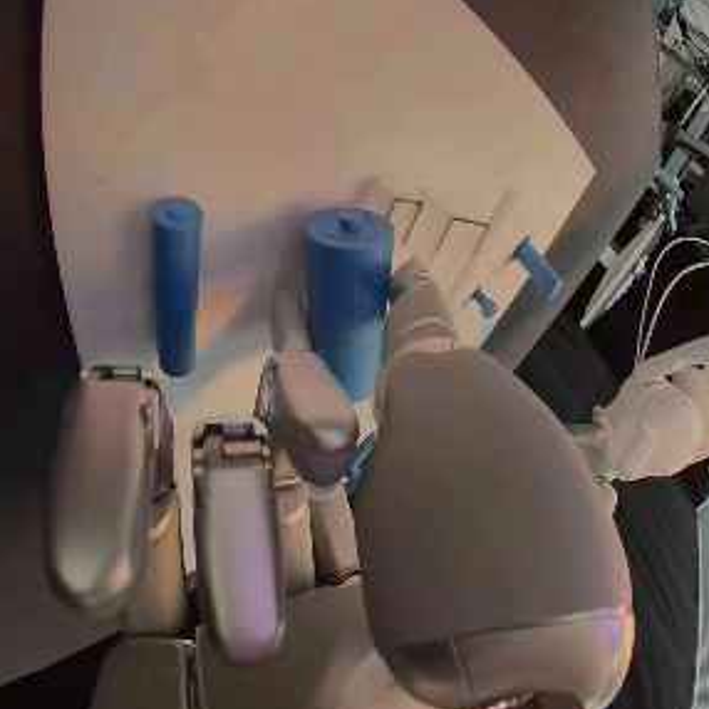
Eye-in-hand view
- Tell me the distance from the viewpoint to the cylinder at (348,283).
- 11.1 centimeters
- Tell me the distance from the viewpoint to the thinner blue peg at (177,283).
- 8.5 centimeters
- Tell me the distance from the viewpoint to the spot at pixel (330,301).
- 11.5 centimeters
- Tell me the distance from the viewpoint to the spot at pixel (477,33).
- 10.7 centimeters
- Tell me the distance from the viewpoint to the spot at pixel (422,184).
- 14.6 centimeters
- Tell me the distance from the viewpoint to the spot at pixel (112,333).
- 9.5 centimeters
